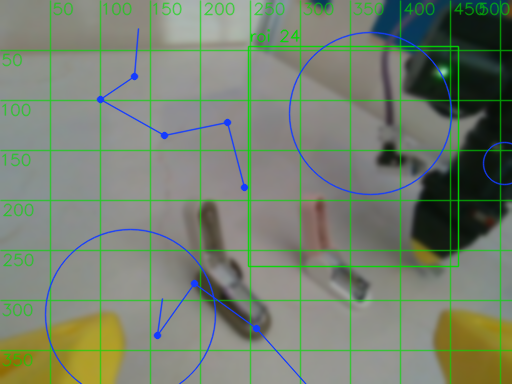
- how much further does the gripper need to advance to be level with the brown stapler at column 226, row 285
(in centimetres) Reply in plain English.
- 12.7 centimetres forward.
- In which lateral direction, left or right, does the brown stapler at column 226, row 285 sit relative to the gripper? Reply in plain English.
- Left, as far as I can tell.
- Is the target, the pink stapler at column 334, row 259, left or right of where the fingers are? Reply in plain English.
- For the pink stapler at column 334, row 259, it's right.
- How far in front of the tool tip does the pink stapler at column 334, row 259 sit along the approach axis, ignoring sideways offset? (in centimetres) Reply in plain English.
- Roughly 18.3 centimetres.
